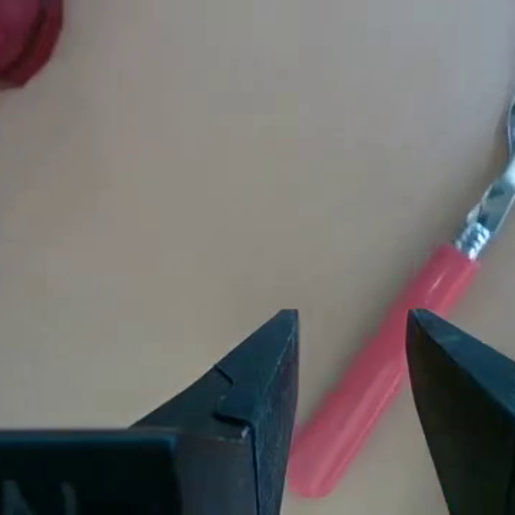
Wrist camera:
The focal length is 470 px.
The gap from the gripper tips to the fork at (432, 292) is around 1.9 in.
